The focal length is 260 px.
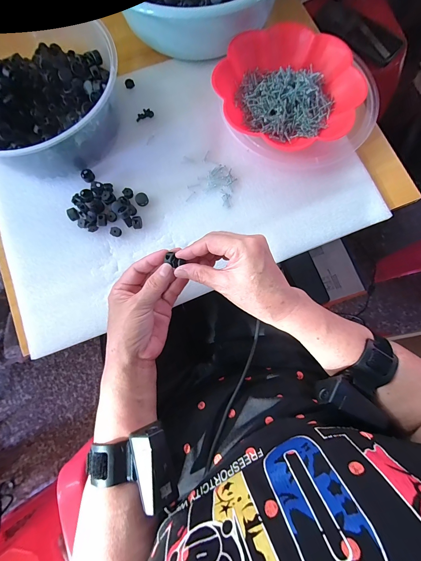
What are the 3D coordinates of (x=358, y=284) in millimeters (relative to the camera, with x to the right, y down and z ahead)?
(360, 9, 644)

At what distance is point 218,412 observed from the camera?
1.039 ft

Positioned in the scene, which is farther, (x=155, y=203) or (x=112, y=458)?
(x=155, y=203)

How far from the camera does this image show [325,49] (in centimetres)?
38.8

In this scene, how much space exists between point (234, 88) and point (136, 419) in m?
0.47

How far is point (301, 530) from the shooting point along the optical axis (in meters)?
0.17

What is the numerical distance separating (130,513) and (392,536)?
22.5 centimetres

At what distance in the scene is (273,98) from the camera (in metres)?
0.39

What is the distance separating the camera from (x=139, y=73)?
0.43 m

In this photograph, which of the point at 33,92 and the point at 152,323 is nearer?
the point at 152,323

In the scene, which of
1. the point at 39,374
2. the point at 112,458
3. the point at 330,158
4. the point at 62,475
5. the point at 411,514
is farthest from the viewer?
the point at 39,374

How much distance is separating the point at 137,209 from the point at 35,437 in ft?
2.75

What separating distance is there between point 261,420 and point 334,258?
0.50 m

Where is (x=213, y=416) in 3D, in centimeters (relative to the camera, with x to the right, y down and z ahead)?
(0.3, 16.3, 31.5)

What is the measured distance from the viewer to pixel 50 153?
0.35 meters

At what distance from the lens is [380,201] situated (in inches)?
14.95

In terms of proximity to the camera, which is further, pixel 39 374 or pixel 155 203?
pixel 39 374

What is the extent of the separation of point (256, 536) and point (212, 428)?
0.13 m

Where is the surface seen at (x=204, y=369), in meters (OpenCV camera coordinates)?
(-0.010, 0.136, 0.401)

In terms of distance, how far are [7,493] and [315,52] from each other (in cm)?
128.5

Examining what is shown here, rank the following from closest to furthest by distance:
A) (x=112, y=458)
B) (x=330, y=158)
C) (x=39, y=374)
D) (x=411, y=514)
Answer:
(x=411, y=514), (x=112, y=458), (x=330, y=158), (x=39, y=374)

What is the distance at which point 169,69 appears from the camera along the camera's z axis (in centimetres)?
42.8

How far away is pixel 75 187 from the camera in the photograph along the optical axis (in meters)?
0.39
